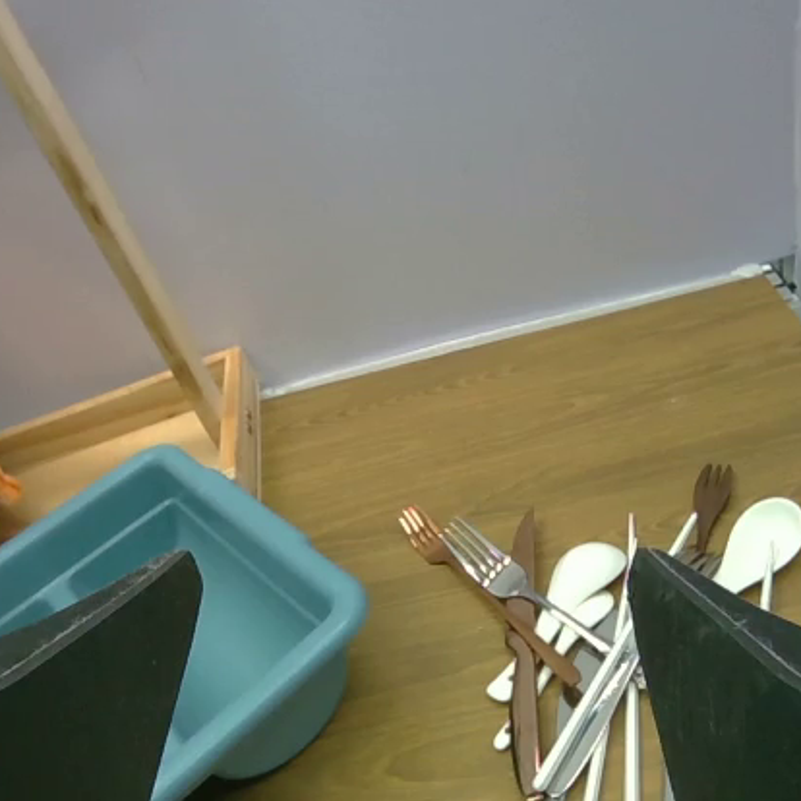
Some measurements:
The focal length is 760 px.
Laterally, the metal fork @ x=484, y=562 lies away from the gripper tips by 3.8 centimetres to the right.
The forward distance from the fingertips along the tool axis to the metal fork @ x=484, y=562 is 21.2 centimetres.
